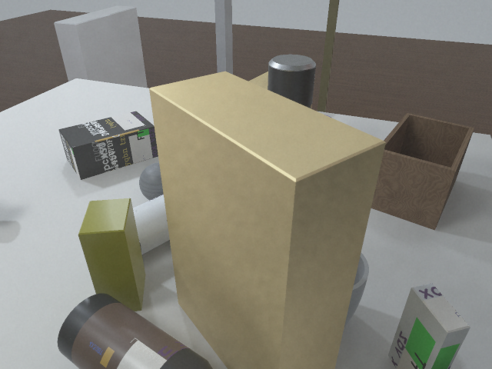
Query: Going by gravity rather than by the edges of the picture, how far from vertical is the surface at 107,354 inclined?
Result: 53°
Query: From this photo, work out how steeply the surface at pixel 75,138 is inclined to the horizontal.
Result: 0°
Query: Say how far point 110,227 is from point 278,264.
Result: 14.8 cm
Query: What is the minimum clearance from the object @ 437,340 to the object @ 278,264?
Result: 4.7 cm
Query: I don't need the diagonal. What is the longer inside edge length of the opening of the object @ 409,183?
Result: 10.4 cm
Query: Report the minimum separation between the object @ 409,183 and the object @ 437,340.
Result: 15.6 cm
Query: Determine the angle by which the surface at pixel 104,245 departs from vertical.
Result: 0°
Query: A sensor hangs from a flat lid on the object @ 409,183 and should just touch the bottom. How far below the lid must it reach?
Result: 6.6 cm
